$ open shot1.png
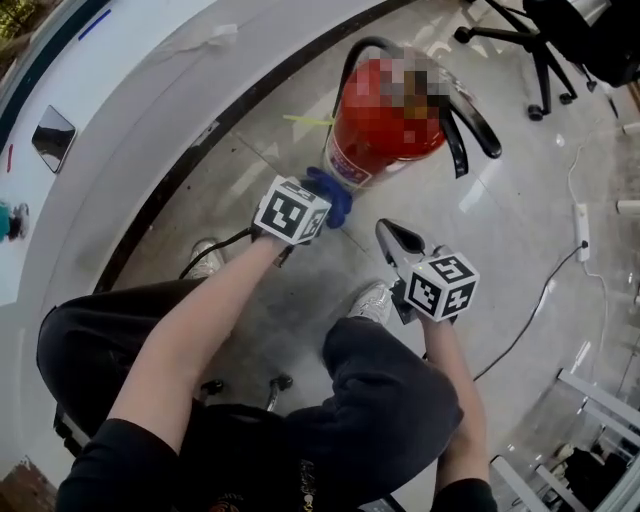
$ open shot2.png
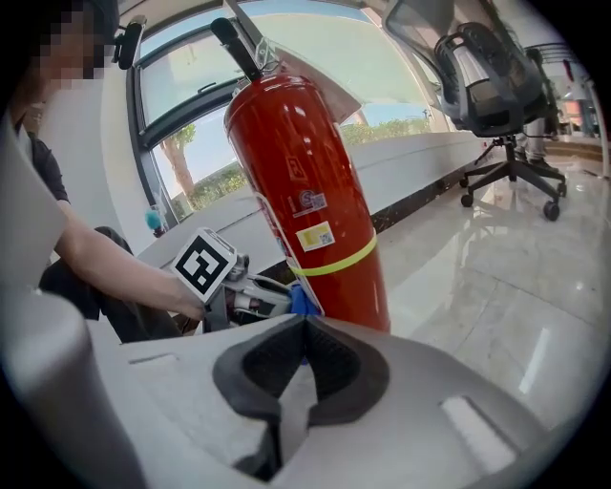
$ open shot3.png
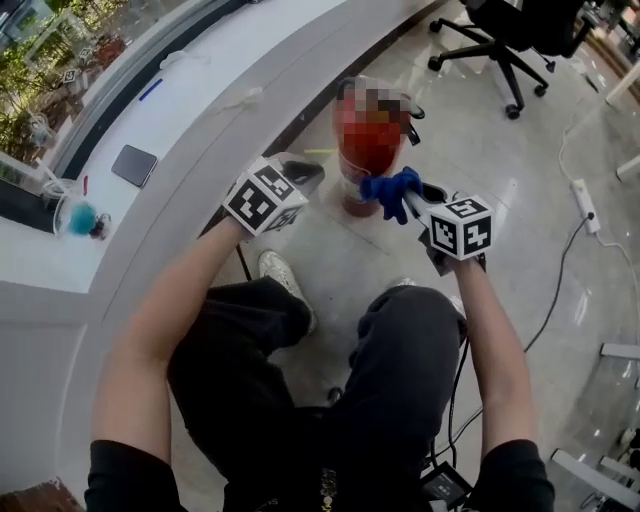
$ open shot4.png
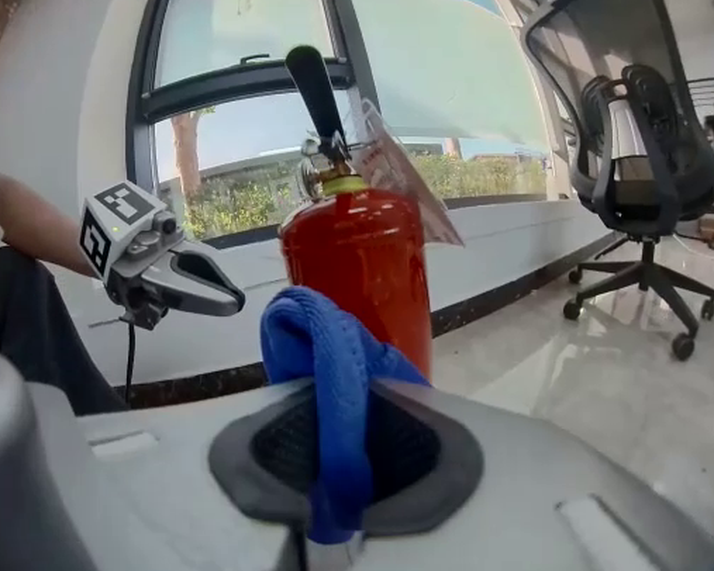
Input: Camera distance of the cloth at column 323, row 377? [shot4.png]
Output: 3.2in.
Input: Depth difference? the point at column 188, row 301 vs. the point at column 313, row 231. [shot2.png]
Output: 0.9in farther.
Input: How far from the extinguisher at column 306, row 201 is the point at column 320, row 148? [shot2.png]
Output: Best guess: 2.0in.
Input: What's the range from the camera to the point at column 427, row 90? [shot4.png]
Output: 31.0in, roughly.
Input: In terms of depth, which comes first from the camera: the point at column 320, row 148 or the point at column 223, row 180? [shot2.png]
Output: The nearer one is the point at column 320, row 148.
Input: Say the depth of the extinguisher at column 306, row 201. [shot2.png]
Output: It's about 4.9in away.
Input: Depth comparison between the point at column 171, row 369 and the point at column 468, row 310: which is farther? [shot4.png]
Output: I think the point at column 468, row 310.
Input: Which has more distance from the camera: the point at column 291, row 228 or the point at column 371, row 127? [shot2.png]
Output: The point at column 371, row 127 sits farther back.
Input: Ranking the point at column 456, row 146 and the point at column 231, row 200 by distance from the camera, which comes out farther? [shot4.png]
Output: I'd go with the point at column 456, row 146.
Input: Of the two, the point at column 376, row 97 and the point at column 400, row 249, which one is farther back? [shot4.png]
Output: The point at column 376, row 97 is further away.
